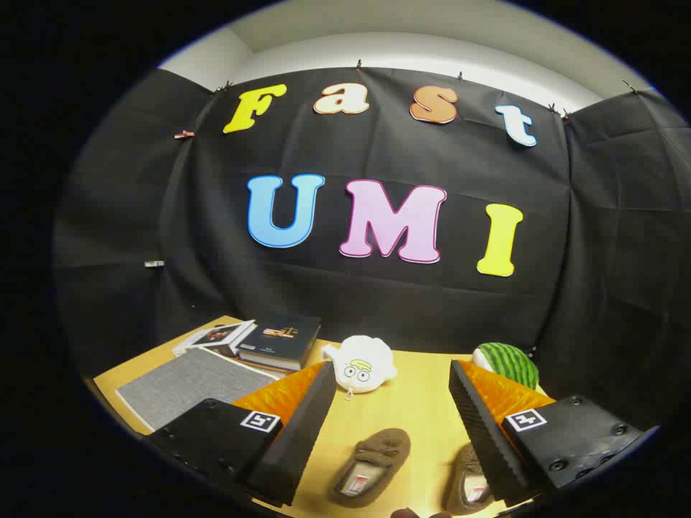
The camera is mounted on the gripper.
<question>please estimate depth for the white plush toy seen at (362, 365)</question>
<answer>20.1 in</answer>
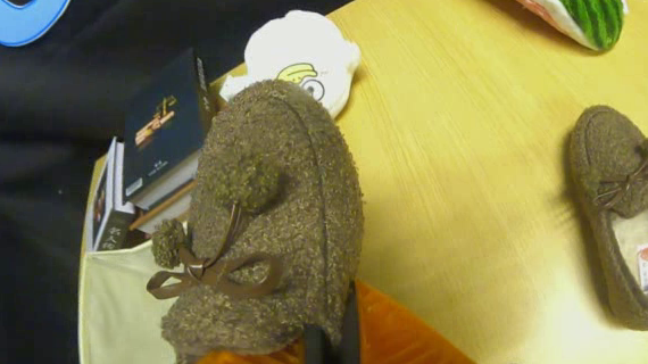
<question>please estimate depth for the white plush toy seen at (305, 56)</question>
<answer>17.9 in</answer>
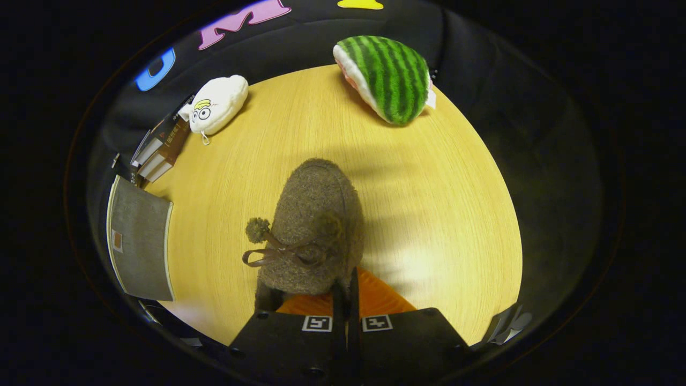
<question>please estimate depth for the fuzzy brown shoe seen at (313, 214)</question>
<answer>4.4 in</answer>
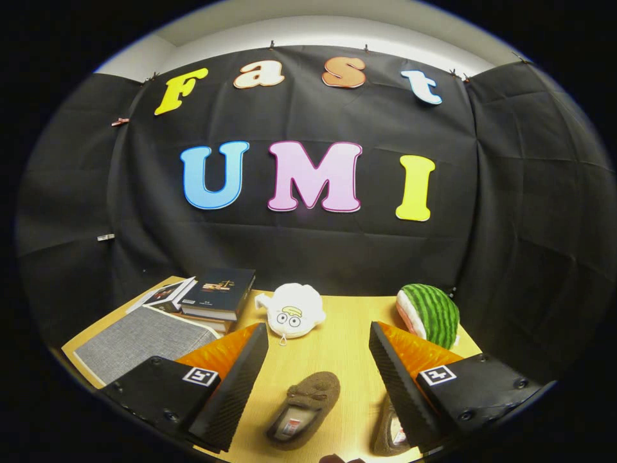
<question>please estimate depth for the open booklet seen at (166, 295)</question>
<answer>20.3 in</answer>
